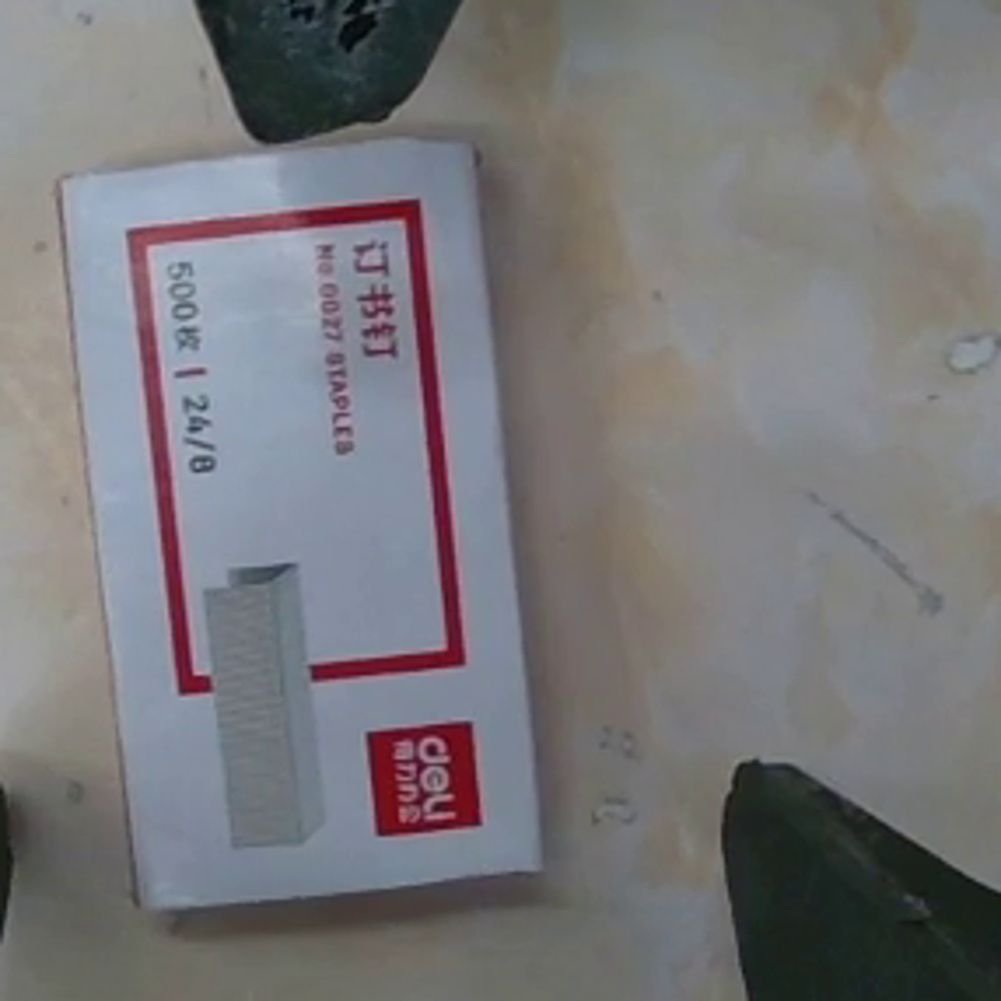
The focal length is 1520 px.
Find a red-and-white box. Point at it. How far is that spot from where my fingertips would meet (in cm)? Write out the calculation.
Where the fingertips would meet: at (373, 804), depth ≈ 14.9 cm
Red-and-white box: at (285, 330), depth ≈ 13.9 cm
Ahead = object depth - fingertip depth = 13.9 - 14.9 = -1.0 cm
Right of the fingertips ≈ -0.8 cm
Down from the fingertips ≈ -4.5 cm
Straight-line distance = √(ahead² + right² + down²) = √((-1.0)² + (-0.8)² + (-4.5)²) = 4.7 cm
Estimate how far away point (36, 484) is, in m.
0.15
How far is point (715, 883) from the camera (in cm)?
15.4
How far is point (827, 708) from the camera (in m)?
0.15
